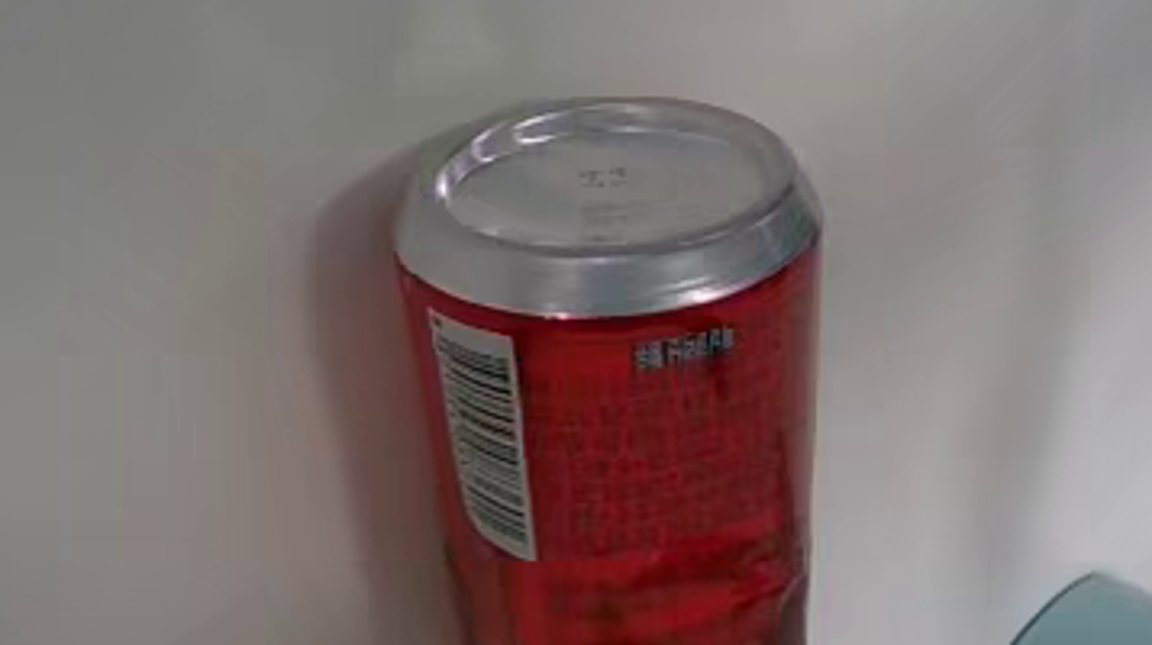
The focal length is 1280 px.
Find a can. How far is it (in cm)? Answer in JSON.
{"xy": [617, 366], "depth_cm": 13.7}
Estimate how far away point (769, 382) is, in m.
0.15
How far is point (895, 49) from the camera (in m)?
0.23
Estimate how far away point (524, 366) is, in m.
0.14
